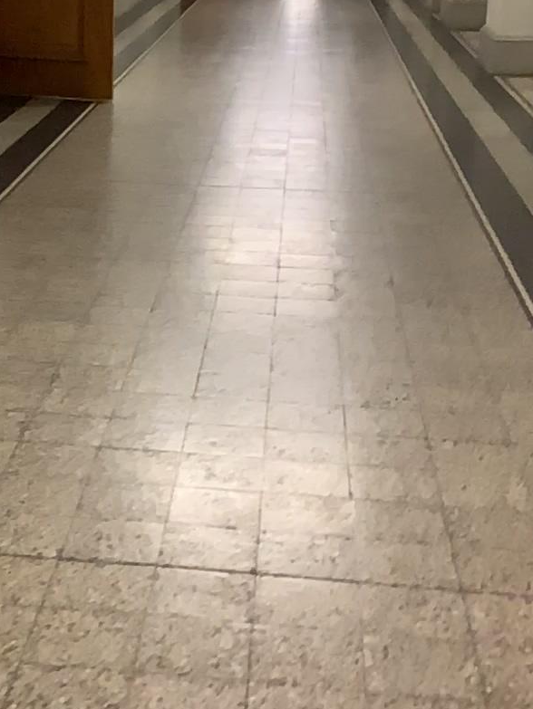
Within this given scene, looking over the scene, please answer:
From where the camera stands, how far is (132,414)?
12.2ft

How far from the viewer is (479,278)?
507 centimetres

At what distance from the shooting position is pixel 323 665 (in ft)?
8.61

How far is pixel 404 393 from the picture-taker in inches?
157

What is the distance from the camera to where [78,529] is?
121 inches

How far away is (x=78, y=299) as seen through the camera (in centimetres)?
463

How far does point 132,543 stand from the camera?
3028 millimetres
